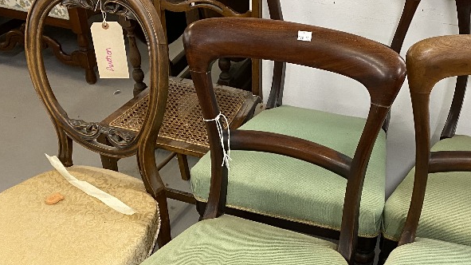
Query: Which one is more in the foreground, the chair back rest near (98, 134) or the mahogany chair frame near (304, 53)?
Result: mahogany chair frame
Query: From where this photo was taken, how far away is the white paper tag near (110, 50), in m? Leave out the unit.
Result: 1.462
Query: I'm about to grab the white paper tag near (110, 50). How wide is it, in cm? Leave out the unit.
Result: 6.3
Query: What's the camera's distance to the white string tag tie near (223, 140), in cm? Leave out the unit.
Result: 128.7
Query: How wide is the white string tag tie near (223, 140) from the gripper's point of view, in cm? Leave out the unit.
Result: 2.1
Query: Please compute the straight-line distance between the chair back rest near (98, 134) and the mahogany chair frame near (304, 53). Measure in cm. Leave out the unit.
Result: 54.0
